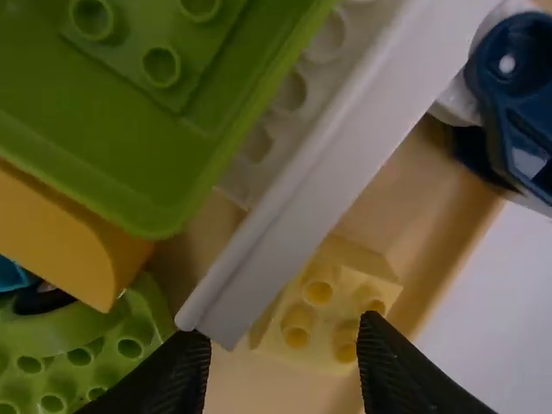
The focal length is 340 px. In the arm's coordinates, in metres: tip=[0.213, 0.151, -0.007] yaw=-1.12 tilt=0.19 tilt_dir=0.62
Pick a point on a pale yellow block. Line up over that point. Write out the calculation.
Pale yellow block: at (323, 311)
Where the gripper would land: (285, 332)
Offset right in the picture ~ 0.010 m
Offset up in the picture ~ 0.007 m
Picture right, in the arm's axes = (cos(yaw), sin(yaw)) = (cos(-1.12), sin(-1.12)) = (0.436, -0.900)
Picture up, in the arm's axes = (-sin(yaw), cos(yaw)) = (0.900, 0.436)
Move = offset right * picture right + offset up * picture up = 0.010 * (0.436, -0.900) + 0.007 * (0.900, 0.436) = (0.011, -0.006) m
Goal = tip + move = (0.213, 0.151) + (0.011, -0.006) = (0.224, 0.145) m
Distance to move = sqrt(0.011**2 + (-0.006)**2) = 0.013 m
Already lined up (within 0.02 m)? 0.013 < 0.02, so yes
